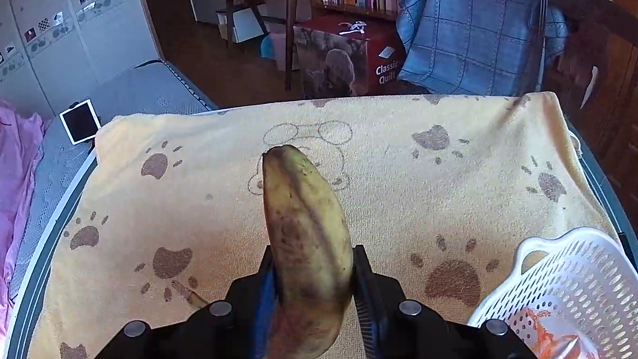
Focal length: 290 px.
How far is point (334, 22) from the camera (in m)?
1.352
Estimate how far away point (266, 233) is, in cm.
24.7
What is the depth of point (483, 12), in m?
0.736
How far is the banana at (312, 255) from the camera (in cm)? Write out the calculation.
Physical span: about 3.0 cm
Opposite edges: (272, 255), (353, 255)
Apparent span = 353 - 272 = 81 px
Depth = focal length * physical span / apparent span = 290 * 3.0 / 81 = 10.7 cm
